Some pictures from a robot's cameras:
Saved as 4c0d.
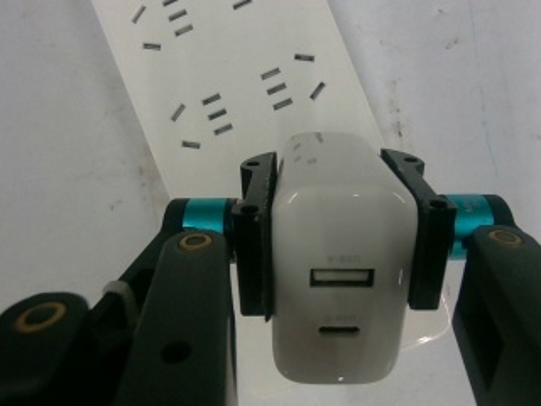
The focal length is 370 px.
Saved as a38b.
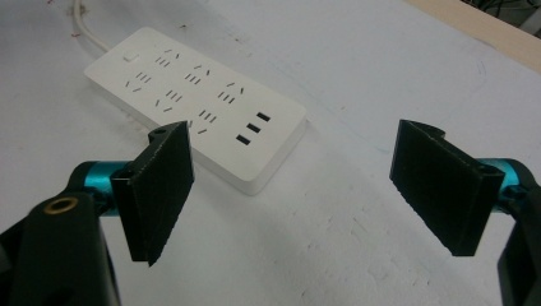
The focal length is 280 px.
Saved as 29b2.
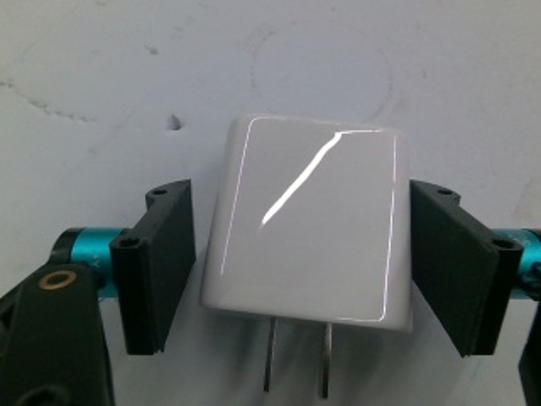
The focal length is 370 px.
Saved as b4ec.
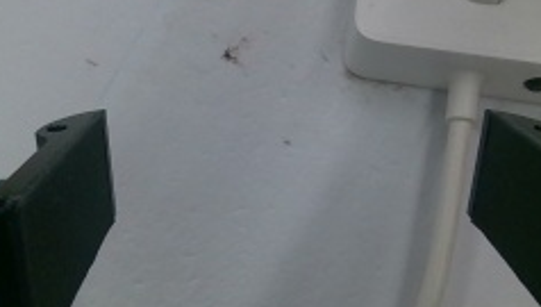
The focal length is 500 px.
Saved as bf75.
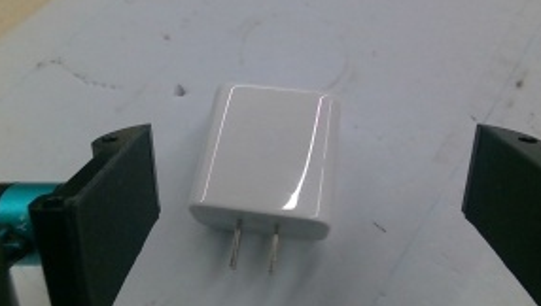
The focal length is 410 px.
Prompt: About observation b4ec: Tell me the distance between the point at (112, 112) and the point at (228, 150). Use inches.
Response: 2.0 inches

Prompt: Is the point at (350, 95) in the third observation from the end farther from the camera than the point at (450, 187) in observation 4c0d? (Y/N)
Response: N

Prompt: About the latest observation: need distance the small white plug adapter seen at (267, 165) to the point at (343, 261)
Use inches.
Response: 1.8 inches

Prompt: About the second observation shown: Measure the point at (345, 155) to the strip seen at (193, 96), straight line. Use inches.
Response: 5.8 inches

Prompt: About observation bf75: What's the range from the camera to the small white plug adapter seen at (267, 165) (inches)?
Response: 5.4 inches

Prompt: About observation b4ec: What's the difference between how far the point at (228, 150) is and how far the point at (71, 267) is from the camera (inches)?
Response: 4.1 inches

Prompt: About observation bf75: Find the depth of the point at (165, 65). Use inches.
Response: 7.4 inches

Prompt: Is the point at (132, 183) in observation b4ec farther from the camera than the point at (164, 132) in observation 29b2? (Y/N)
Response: Y

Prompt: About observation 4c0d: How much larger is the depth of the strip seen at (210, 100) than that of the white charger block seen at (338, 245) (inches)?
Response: 2.5 inches

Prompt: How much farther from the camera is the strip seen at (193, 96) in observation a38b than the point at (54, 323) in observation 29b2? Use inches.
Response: 7.8 inches

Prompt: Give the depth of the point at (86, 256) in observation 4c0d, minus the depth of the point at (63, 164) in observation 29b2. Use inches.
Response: 2.9 inches

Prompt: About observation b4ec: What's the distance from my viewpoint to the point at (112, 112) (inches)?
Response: 7.7 inches

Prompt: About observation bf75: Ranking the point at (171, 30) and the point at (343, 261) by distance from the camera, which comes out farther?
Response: The point at (171, 30)

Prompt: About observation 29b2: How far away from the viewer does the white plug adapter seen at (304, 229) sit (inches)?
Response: 3.0 inches

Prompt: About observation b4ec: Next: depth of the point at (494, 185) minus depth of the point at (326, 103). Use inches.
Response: -3.4 inches

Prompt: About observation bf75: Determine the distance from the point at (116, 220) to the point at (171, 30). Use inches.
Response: 5.3 inches

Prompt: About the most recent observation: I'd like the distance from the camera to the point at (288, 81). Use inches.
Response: 7.2 inches

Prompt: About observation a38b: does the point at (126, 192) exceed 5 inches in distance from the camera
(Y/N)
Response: N

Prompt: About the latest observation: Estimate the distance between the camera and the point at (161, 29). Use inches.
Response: 7.8 inches

